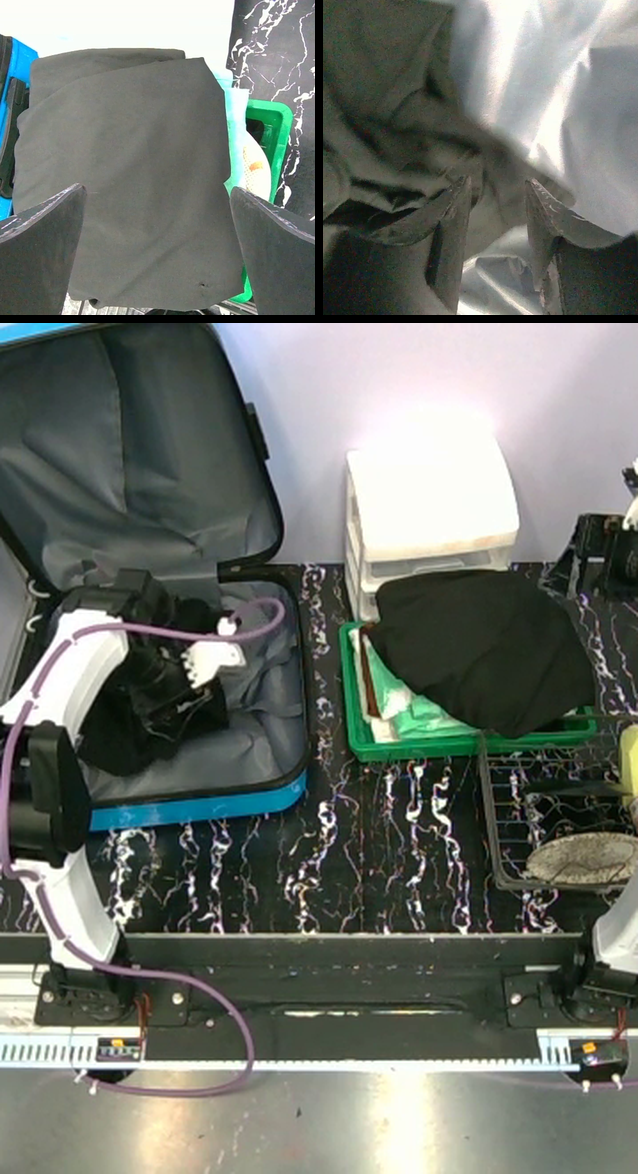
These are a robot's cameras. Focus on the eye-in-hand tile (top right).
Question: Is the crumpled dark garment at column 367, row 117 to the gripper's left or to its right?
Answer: left

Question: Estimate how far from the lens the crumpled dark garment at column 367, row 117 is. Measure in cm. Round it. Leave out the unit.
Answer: 19

